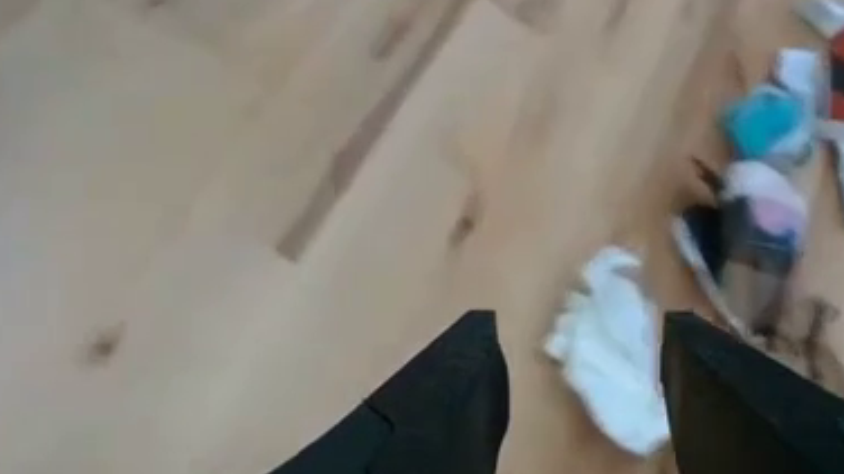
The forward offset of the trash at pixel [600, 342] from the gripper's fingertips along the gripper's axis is 6.7 inches.
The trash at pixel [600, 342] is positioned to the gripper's right.
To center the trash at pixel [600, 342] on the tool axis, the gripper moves 0.9 inches right and 3.8 inches down.
